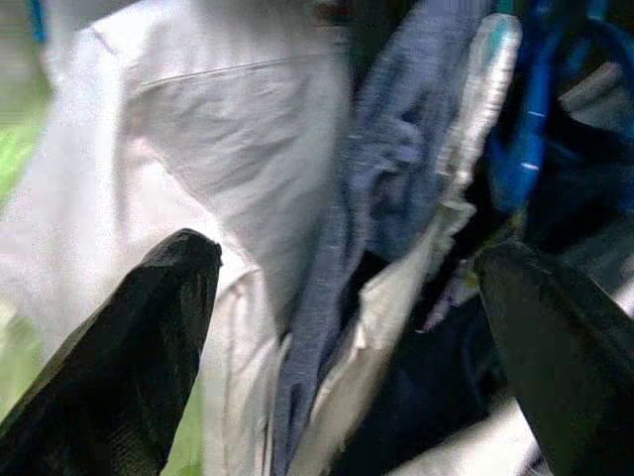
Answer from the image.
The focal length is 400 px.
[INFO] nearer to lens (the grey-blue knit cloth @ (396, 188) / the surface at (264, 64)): the grey-blue knit cloth @ (396, 188)
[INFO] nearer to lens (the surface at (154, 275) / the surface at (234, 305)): the surface at (154, 275)
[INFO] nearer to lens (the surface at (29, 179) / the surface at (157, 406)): the surface at (157, 406)
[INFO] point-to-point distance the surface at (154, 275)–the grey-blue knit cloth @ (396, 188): 15.7 cm
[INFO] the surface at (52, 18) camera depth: 20.8 cm
